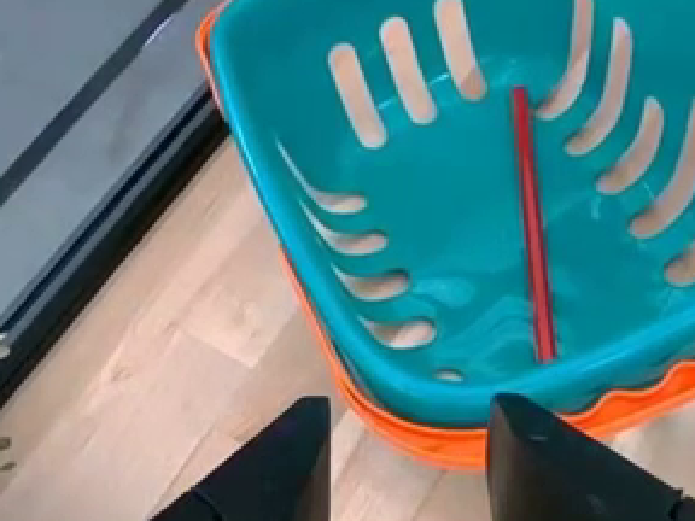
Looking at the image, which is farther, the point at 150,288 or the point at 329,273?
the point at 150,288

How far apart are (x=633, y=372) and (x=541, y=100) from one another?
19.9 cm

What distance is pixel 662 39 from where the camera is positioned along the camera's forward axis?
28.8 cm

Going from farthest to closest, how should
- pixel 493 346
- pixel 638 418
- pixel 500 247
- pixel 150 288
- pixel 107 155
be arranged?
1. pixel 107 155
2. pixel 150 288
3. pixel 500 247
4. pixel 493 346
5. pixel 638 418

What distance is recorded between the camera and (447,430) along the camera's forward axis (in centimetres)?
20.2

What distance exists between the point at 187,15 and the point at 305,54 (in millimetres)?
1807

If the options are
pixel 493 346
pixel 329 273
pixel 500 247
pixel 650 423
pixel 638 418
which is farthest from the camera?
pixel 500 247

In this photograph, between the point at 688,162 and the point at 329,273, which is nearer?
the point at 329,273

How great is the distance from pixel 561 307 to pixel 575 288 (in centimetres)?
1.1

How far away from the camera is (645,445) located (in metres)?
0.273

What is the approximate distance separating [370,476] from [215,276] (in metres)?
0.127

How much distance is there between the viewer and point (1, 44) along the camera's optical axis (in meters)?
2.188

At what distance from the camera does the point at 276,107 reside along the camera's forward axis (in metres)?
0.345

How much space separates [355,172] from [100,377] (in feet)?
0.499

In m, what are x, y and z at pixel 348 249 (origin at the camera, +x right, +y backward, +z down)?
(0.000, -0.351, -0.005)

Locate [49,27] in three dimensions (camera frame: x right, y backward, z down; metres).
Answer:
(-0.820, -2.168, -0.639)

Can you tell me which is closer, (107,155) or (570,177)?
(570,177)

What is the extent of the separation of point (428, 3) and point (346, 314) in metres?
0.198

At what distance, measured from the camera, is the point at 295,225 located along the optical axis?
0.237 metres

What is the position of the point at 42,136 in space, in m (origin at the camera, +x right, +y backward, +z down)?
(-0.744, -1.912, -0.302)

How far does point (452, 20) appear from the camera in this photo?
37.0cm

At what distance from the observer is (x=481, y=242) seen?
0.341 metres

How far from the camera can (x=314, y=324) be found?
0.724ft
